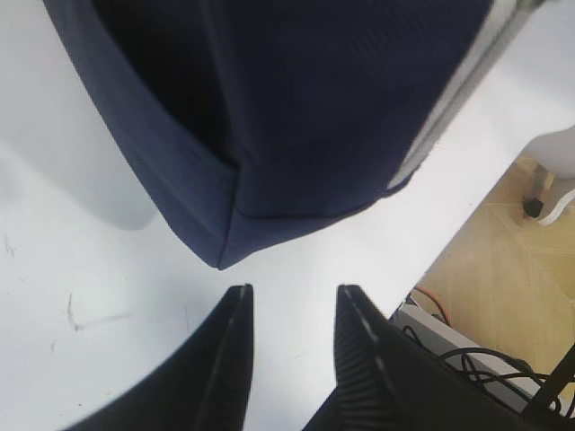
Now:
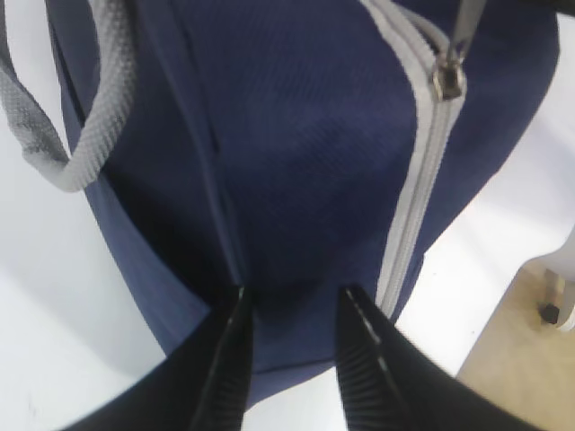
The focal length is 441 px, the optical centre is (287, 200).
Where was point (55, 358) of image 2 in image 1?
[31, 209]
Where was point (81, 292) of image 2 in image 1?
[55, 142]
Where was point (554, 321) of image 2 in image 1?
[536, 215]
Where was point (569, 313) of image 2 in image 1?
[552, 208]
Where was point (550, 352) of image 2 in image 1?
[526, 243]
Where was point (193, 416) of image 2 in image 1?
on the gripper
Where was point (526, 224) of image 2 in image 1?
[540, 102]
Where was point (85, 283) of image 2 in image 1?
[59, 133]
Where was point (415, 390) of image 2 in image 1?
on the gripper
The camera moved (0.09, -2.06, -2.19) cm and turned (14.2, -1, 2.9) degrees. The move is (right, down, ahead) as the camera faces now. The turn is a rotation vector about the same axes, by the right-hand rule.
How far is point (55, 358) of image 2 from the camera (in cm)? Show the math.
In image 1: (31, 209)
Lens distortion: small
Without the rotation = (31, 209) rotated by (-14.2, 1, -2.9) degrees = (35, 334)
Parallax in y = 334 - 358 = -24 px
Pixels from centre = 334 - 200 = 134 px
Depth = (focal length × move down - pixels from centre × move ahead) / parallax = (441 × (-2.06) - 134 × (-2.19)) / (-24) = (-908.46 - (-293.46)) / (-24) = -615 / (-24) = 25.6 cm
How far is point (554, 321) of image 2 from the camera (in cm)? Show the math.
In image 1: (536, 215)
Lens distortion: small
Without the rotation = (536, 215) rotated by (-14.2, 1, -2.9) degrees = (559, 315)
Parallax in y = 315 - 321 = -6 px, too small to triangulate
Depth ≈ 129.2 cm
